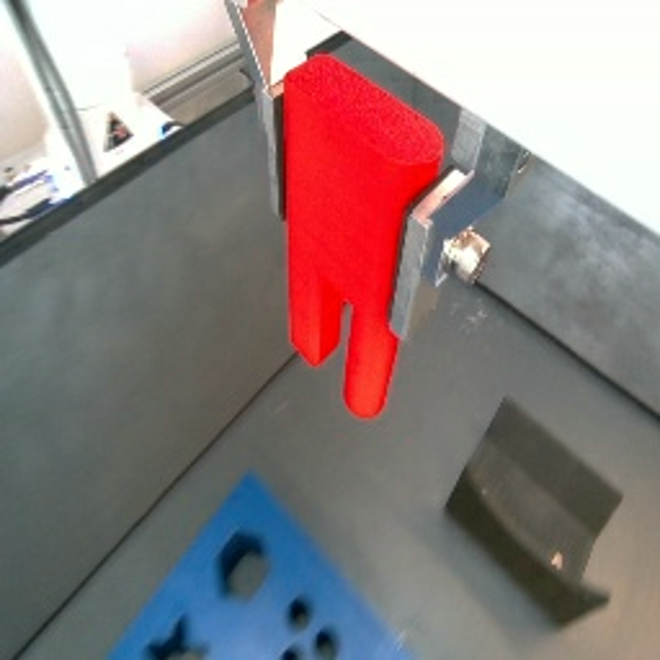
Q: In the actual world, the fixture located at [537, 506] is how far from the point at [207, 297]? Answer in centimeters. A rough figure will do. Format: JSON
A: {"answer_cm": 36}
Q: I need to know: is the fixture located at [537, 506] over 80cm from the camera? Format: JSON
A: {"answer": false}
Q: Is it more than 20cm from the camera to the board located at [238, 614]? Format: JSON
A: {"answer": true}
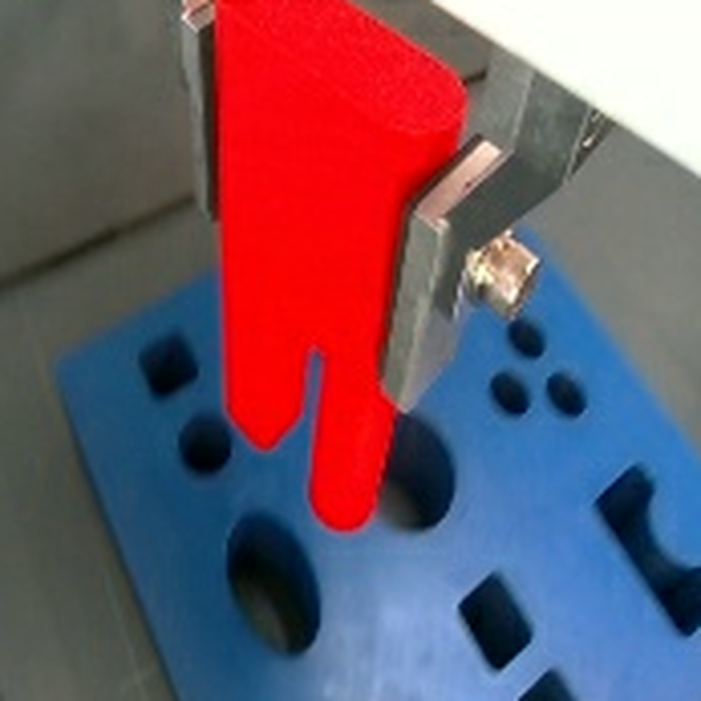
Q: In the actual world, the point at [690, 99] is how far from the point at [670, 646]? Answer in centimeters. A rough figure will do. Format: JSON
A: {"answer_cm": 22}
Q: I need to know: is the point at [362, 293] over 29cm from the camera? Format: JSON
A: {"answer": false}
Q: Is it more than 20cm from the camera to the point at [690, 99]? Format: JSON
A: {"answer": false}
